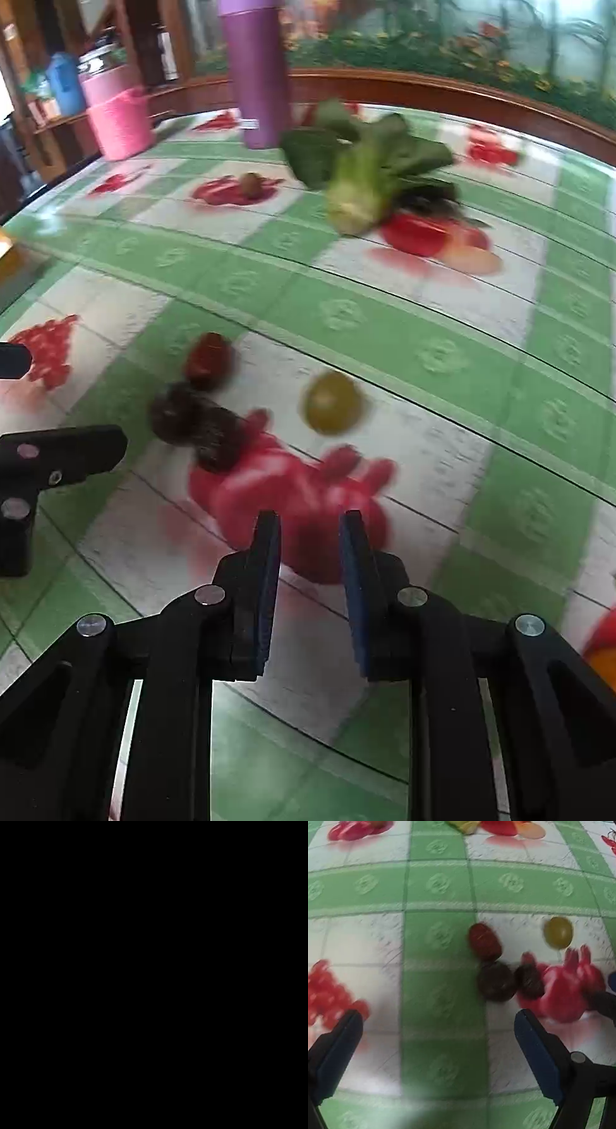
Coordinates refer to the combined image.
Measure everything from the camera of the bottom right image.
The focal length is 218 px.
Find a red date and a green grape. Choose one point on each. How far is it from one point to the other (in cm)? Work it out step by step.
Red date: at (485, 940), depth ≈ 14.7 cm
Green grape: at (558, 933), depth ≈ 14.8 cm
Gap in the image plane ≈ 6.0 cm
Depth gap = 14.8 - 14.7 = 0.1 cm
Straight-line distance = sqrt(gap in the image plane^2 + depth gap^2) = sqrt(6.0^2 + 0.1^2) = 6.0 cm
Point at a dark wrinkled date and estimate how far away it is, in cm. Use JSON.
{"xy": [528, 980], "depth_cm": 13.6}
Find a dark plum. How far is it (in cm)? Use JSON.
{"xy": [495, 982], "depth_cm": 13.3}
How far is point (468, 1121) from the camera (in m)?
0.11
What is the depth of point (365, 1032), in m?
0.14
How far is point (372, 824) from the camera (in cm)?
21.6
